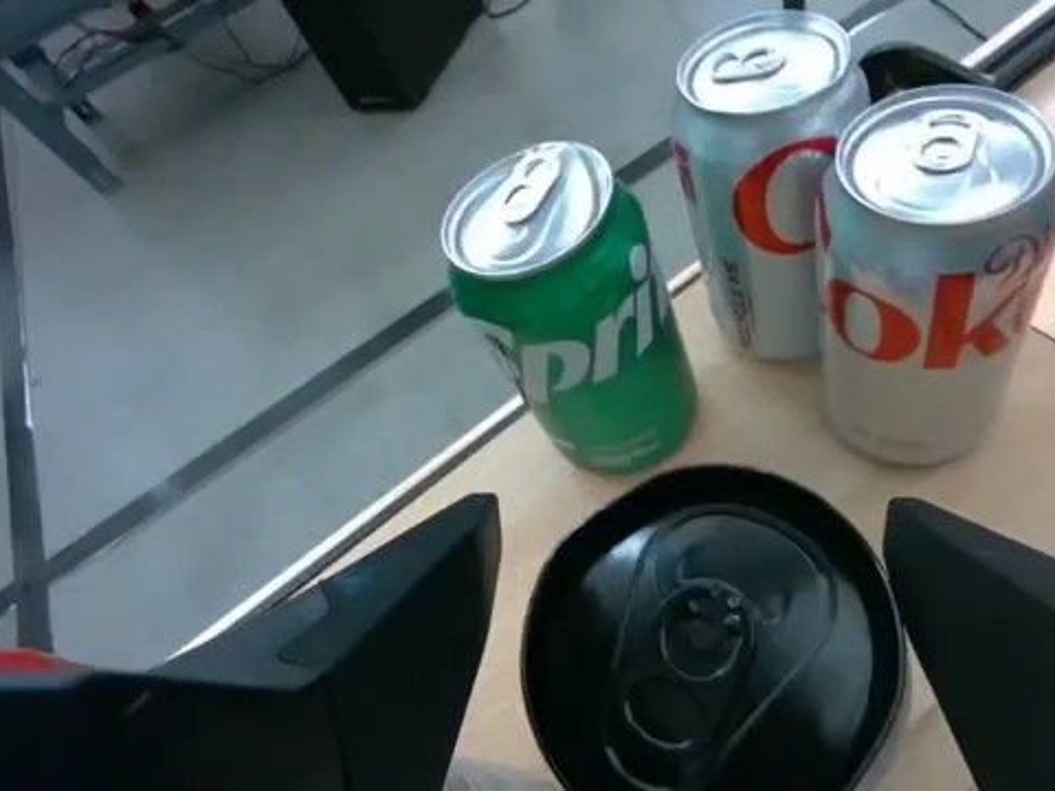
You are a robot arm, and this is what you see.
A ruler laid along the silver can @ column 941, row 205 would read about 12.7 cm.
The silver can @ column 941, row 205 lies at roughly 17.6 cm from the camera.
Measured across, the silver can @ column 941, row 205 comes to 6.1 cm.
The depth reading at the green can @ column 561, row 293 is 20.4 cm.
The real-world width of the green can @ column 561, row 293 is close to 5.9 cm.
